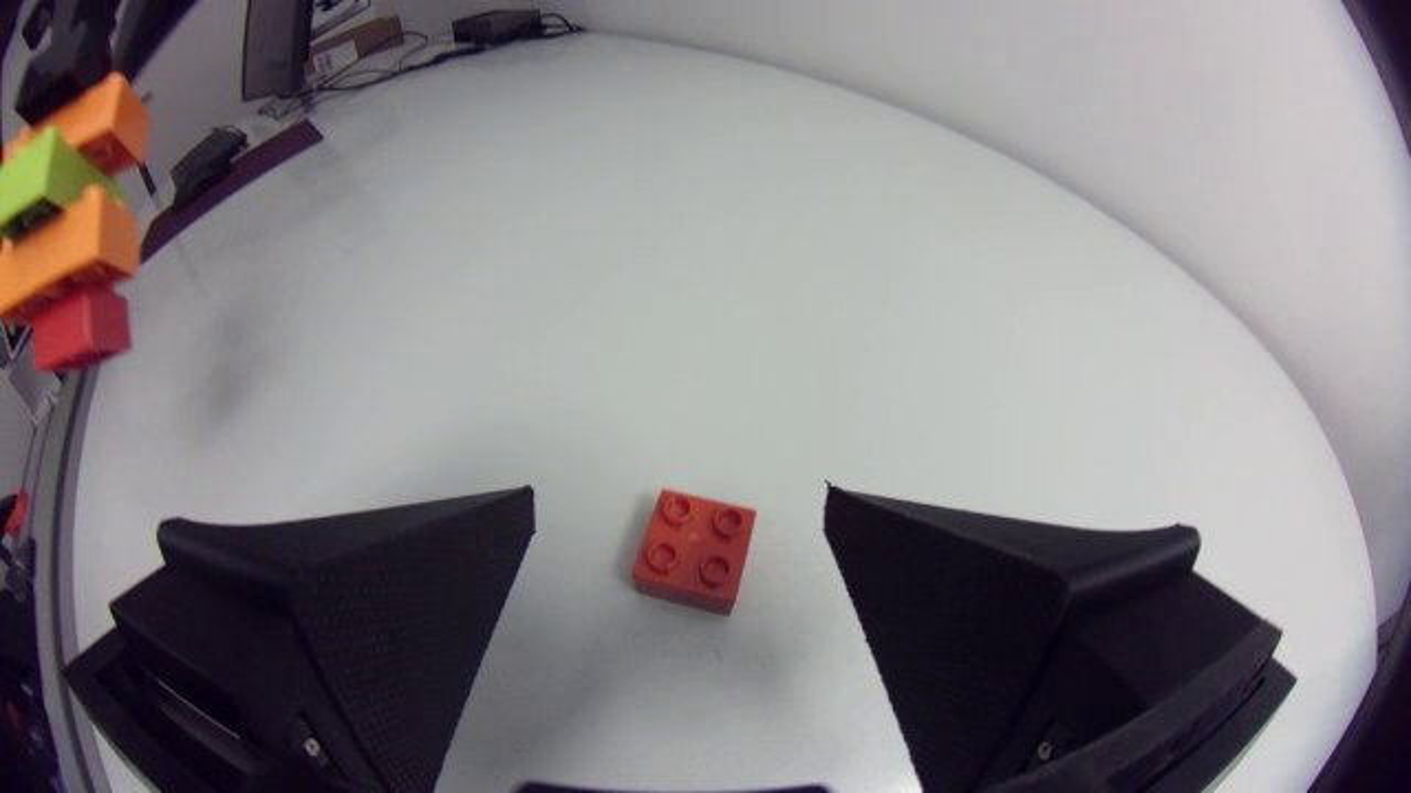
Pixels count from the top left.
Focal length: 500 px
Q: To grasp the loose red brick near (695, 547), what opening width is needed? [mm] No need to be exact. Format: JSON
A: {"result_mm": 32}
